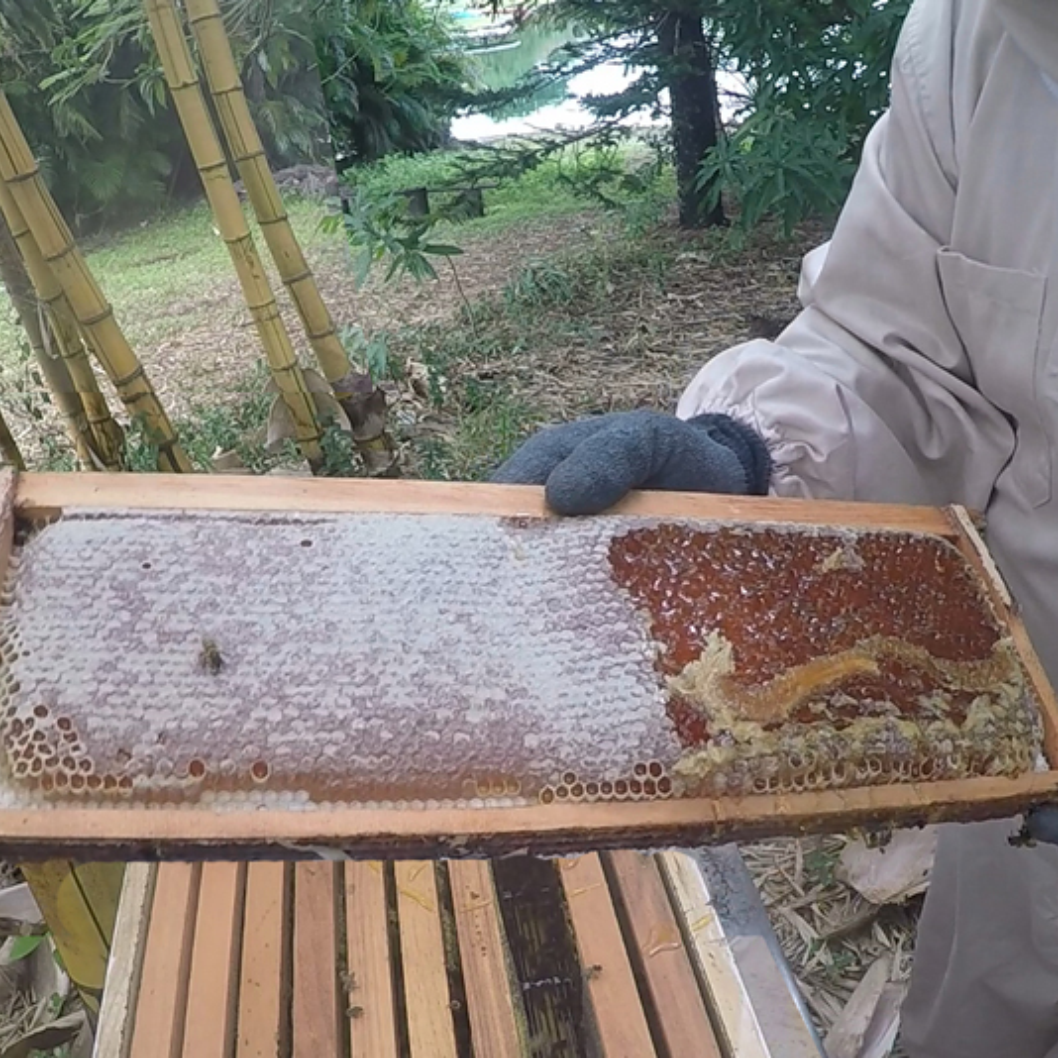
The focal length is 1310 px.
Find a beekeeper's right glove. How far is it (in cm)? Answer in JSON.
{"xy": [638, 458], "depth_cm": 61.4}
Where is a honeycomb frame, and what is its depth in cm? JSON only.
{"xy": [480, 811], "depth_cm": 53.3}
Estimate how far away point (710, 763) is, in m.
0.559
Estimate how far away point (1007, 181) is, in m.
0.590
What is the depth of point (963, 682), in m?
0.609
